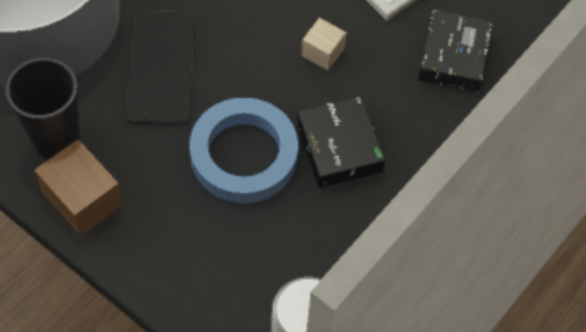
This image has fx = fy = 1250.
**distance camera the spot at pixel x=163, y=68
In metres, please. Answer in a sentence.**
It's roughly 1.37 m from the lens.

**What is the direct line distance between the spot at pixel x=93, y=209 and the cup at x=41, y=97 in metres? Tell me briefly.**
approx 0.13 m

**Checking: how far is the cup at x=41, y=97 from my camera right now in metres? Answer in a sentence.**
That's 1.30 m.

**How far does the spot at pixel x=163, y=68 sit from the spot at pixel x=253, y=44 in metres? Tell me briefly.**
Roughly 0.10 m in a straight line.

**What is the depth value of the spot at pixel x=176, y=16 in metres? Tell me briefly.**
Roughly 1.40 m from the viewpoint.

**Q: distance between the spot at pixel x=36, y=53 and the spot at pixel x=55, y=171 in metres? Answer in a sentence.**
It comes to 0.13 m.

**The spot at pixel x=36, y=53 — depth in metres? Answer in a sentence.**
It's 1.30 m away.

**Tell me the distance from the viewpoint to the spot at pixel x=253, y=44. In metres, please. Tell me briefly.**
Looks like 1.40 m.

